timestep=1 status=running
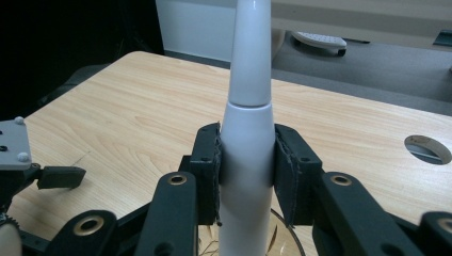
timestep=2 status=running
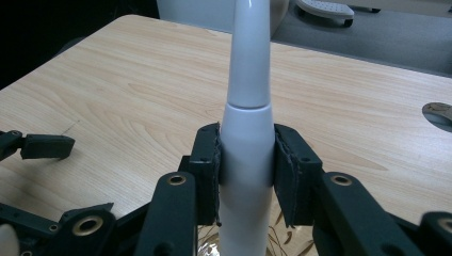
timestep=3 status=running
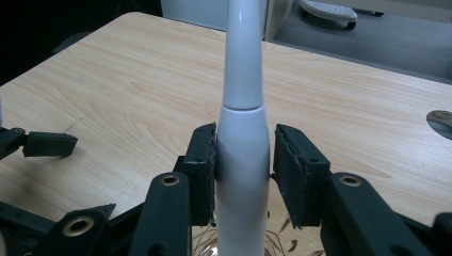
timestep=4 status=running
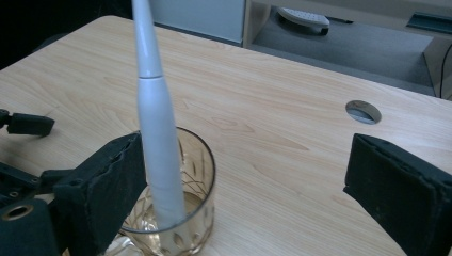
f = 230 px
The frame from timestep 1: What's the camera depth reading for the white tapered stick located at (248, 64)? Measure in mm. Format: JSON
{"answer_mm": 81}
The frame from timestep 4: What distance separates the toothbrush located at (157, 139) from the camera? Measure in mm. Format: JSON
{"answer_mm": 148}
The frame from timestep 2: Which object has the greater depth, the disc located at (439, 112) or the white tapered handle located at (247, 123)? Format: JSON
{"answer": "disc"}
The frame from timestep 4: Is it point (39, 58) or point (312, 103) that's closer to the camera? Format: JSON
{"answer": "point (312, 103)"}
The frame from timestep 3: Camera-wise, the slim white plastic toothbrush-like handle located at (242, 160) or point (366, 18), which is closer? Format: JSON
{"answer": "slim white plastic toothbrush-like handle located at (242, 160)"}
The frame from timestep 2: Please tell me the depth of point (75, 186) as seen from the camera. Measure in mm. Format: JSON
{"answer_mm": 223}
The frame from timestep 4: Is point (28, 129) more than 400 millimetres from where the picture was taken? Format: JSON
{"answer": false}
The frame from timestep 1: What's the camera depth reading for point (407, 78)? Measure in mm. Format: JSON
{"answer_mm": 1435}
